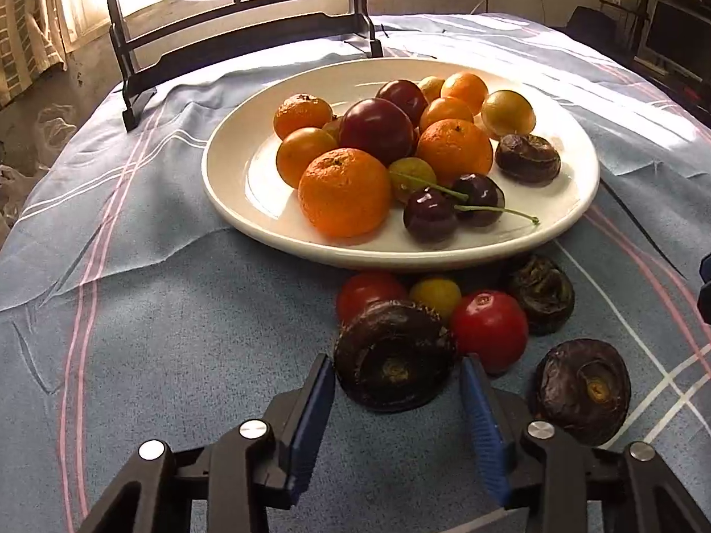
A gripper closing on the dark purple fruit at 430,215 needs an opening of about 0.024 m.
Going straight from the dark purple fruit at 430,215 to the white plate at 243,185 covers 0.118 m.
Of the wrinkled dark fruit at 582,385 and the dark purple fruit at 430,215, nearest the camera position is the wrinkled dark fruit.
